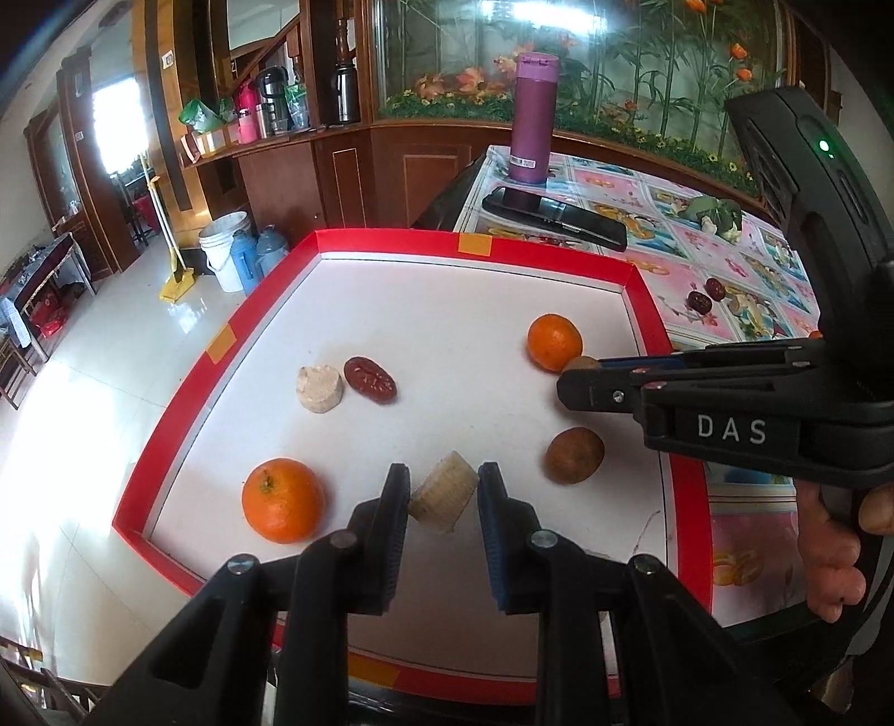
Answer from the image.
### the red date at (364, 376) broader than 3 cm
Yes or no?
no

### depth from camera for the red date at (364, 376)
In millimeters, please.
164 mm

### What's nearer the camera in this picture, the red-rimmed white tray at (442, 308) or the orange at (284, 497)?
the orange

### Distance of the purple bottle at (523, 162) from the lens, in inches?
16.9 in

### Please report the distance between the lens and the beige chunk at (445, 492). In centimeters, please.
11.0 cm

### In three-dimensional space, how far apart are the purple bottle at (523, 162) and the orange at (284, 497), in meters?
0.525 m

